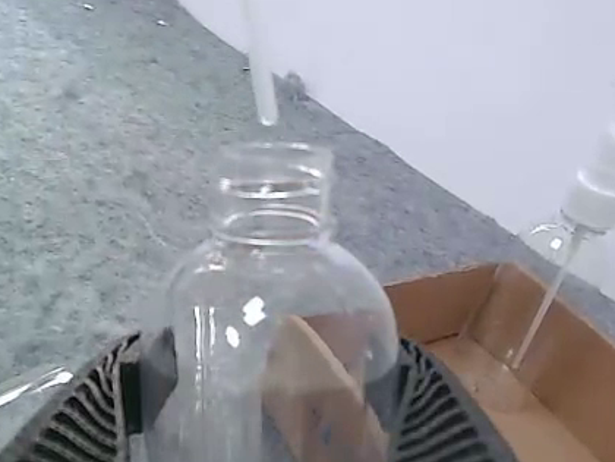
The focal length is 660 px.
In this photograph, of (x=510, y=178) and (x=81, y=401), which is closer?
(x=81, y=401)

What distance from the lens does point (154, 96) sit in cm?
55.0

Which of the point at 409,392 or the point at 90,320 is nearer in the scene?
the point at 409,392

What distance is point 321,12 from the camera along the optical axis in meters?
0.65

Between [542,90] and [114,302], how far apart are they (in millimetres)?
370

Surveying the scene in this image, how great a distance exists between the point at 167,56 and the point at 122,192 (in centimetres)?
24.6

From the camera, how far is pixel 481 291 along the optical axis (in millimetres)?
394

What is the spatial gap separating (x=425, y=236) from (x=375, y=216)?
0.04 m

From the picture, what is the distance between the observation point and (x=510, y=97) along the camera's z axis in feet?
1.78

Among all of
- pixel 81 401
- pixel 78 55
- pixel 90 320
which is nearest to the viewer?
pixel 81 401

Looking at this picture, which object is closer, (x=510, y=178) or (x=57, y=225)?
(x=57, y=225)

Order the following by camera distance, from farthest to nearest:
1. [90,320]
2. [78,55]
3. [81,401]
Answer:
[78,55]
[90,320]
[81,401]

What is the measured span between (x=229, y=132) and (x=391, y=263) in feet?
0.58

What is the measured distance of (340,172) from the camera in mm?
562

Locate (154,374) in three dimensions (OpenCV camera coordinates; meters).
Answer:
(-0.026, 0.024, 0.112)

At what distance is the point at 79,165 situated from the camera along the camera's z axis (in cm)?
42.9

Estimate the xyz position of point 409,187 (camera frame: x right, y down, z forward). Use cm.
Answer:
(9.0, -3.9, 58.4)

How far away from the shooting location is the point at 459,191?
0.60 m

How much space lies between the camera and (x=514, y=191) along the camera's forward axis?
564 mm

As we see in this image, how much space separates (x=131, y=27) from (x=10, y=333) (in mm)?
428

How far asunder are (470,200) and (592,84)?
0.465ft

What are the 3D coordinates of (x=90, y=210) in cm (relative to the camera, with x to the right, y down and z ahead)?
(-13.1, -1.2, 39.6)

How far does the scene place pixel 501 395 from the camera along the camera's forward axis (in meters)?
0.38
